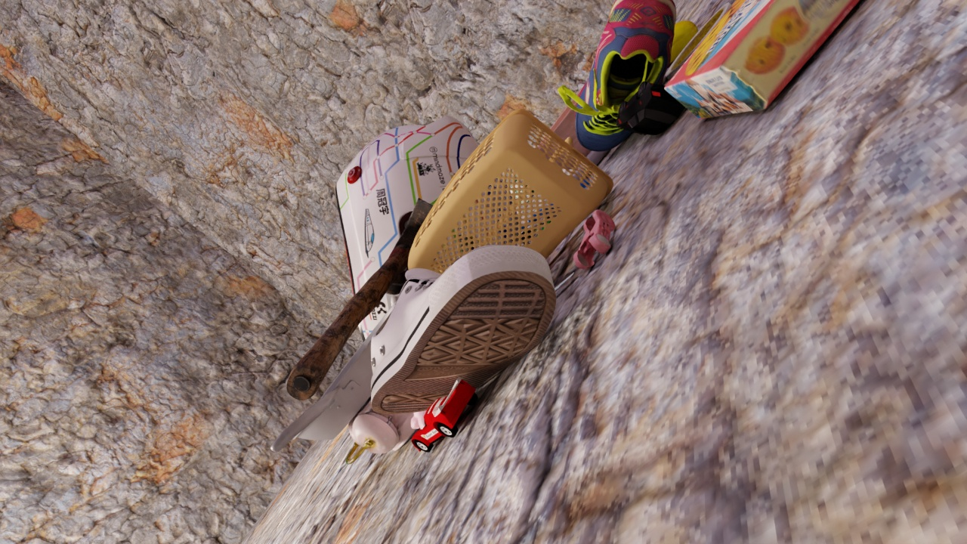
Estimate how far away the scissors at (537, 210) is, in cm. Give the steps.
Edge pixels: (508, 184), (555, 218)
Real size parallel to the image plane: about 7.4 cm
Size in pixels = sqrt((555 - 508)^2 + (218 - 184)^2) = 58 px
Focal length: about 690 px
Depth = focal length * real size / size in pixels = 690 * 7.4 / 58 = 88.0 cm
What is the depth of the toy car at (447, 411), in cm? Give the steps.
Edge pixels: (462, 379), (425, 452)
Real size parallel to the image plane: about 6.5 cm
Size in pixels = sqrt((462 - 425)^2 + (452 - 379)^2) = 82 px
Depth = focal length * real size / size in pixels = 690 * 6.5 / 82 = 54.7 cm
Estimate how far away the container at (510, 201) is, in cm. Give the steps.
Edge pixels: (534, 115), (409, 268)
Real size parallel to the image plane: about 19.3 cm
Size in pixels = sqrt((534 - 409)^2 + (268 - 115)^2) = 198 px
Depth = focal length * real size / size in pixels = 690 * 19.3 / 198 = 67.3 cm
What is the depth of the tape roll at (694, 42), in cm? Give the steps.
Edge pixels: (722, 7), (664, 79)
Real size parallel to the image plane: about 9.8 cm
Size in pixels = sqrt((722 - 664)^2 + (79 - 7)^2) = 92 px
Depth = focal length * real size / size in pixels = 690 * 9.8 / 92 = 73.5 cm
